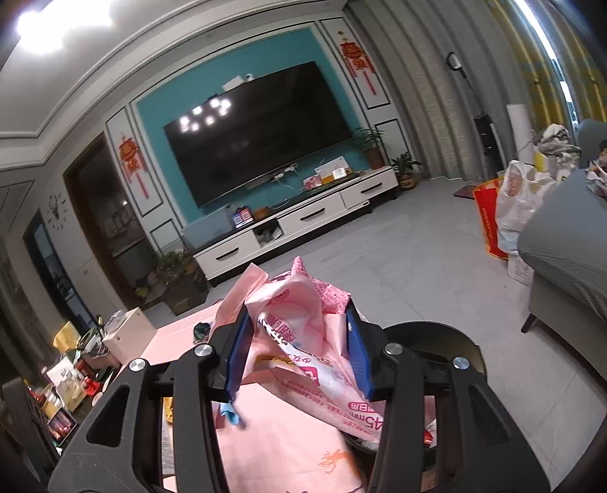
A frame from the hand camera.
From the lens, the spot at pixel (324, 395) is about 0.09m away.
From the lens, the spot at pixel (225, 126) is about 1.92m away.
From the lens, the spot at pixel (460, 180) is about 1.87m away.
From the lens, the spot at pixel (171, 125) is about 1.82m away.
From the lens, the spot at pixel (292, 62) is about 1.85m away.
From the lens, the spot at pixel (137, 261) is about 2.69m away.
